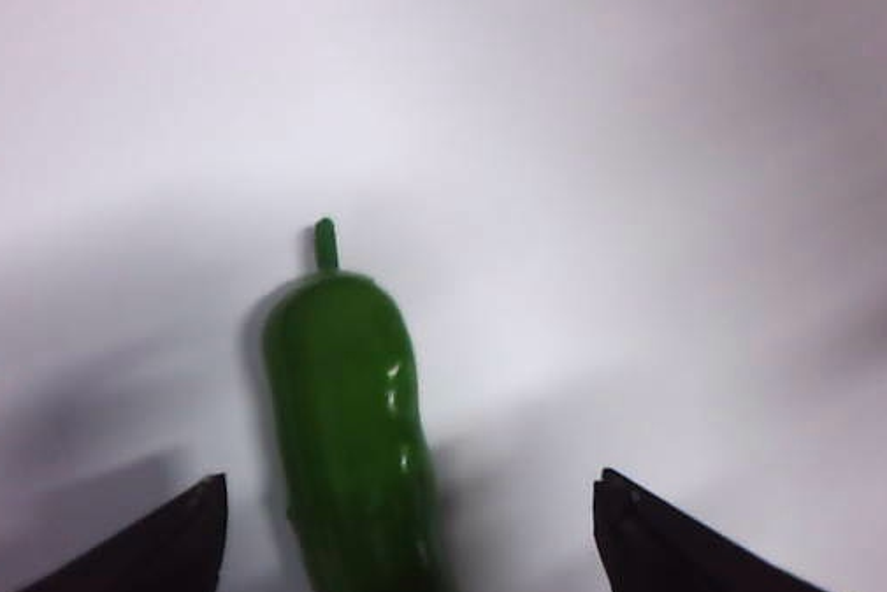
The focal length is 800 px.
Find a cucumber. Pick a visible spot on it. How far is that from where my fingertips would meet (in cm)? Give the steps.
Where the fingertips would meet: pixel (411, 499), depth ~ 13.3 cm
Cucumber: pixel (359, 480), depth ~ 16.4 cm
Ahead = object depth - fingertip depth = 16.4 - 13.3 = 3.1 cm
Right of the fingertips ~ -1.1 cm
Down from the fingertips ~ 0.2 cm
Distance = sqrt(ahead**2 + right**2 + down**2) = sqrt(3.1**2 + (-1.1)**2 + 0.2**2) = 3.3 cm
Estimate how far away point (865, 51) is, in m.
0.251
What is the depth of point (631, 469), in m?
0.198
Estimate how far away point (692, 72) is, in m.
0.239
